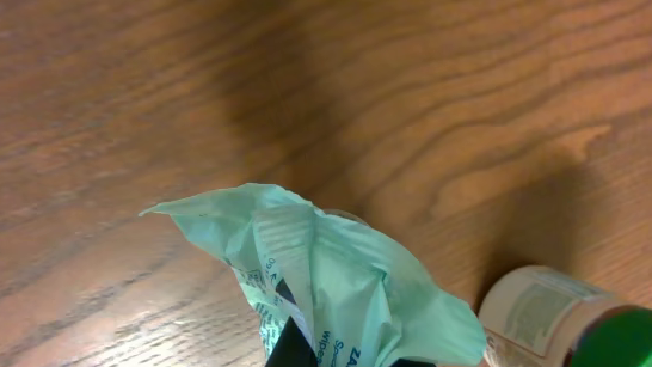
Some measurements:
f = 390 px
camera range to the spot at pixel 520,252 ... 8.7 inches
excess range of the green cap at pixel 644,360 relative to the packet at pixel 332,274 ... 2.4 inches
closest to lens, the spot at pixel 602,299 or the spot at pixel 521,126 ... The spot at pixel 602,299
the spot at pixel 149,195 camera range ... 6.8 inches
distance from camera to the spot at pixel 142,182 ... 6.8 inches
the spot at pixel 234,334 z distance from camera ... 7.4 inches
